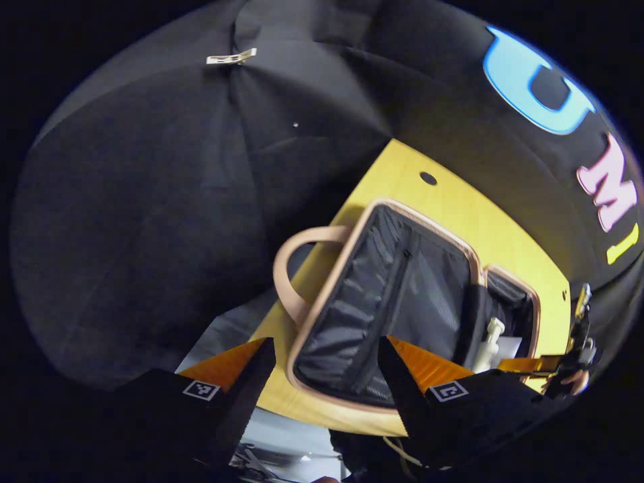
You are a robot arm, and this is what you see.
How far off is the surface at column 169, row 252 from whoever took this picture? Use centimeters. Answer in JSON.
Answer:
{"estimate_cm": 42.0}
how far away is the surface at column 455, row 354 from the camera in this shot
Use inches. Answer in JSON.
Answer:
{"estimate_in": 8.4}
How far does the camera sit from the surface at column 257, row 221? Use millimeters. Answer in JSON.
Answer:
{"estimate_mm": 596}
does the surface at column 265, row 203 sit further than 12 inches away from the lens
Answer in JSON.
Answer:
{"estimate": true}
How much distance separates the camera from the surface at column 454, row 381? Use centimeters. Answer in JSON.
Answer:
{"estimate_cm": 6.2}
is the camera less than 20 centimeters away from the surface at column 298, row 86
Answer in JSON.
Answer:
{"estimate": false}
